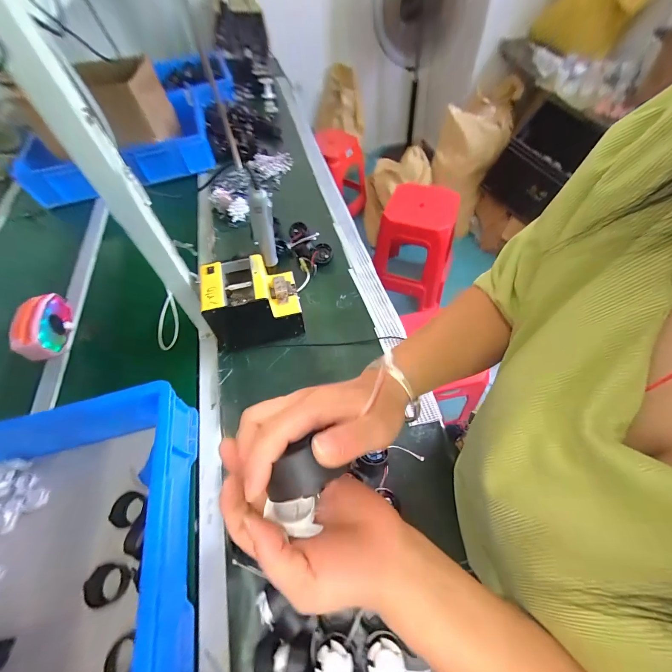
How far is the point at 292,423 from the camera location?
0.181m

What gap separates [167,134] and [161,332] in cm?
87.6

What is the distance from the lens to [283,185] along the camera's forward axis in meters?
1.043

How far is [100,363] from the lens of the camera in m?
0.893

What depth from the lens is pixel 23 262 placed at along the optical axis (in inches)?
31.52

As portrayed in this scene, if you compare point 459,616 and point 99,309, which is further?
point 99,309

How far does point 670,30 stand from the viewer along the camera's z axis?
129.8 cm

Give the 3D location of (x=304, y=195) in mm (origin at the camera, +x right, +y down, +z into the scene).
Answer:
(-108, -479, 1054)

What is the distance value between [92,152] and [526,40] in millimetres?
2197

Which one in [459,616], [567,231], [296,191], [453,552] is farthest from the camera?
[296,191]

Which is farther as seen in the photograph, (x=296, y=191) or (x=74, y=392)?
(x=296, y=191)

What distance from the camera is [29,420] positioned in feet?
1.646

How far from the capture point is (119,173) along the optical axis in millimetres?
433

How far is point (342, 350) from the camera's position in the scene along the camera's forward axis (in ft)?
2.222

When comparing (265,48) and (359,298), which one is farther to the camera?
(265,48)

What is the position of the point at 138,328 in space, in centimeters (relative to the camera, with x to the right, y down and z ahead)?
(-59.1, -2.4, 92.7)

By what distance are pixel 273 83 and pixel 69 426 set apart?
1.721 meters

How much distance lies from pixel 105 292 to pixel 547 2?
7.785 feet

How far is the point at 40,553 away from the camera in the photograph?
513mm

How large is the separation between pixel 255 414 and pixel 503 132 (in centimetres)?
222.0

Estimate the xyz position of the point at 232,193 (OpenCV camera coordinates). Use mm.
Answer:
(-318, -438, 954)

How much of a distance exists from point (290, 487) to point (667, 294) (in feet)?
0.735

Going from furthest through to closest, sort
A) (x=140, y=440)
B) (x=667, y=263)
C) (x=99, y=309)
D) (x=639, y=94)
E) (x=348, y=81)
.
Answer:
(x=348, y=81), (x=639, y=94), (x=99, y=309), (x=140, y=440), (x=667, y=263)
